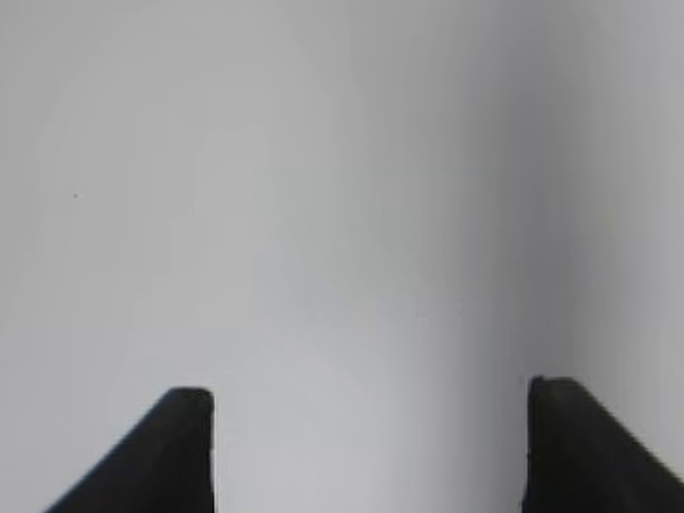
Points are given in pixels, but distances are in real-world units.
> Please estimate how far pixel <118, 120> lies from pixel <509, 28>. Spell it out.
Seventeen centimetres
> For this image, determine the depth of pixel <73, 122>. Spell it out.
Thirty-nine centimetres
> Not the pixel distance, the real one: how far is pixel <73, 122> from pixel <6, 273>? Spell it out.
Seven centimetres
> How far does pixel <6, 273> lie from the point of view of this shot? Spell it out.
Thirty-nine centimetres
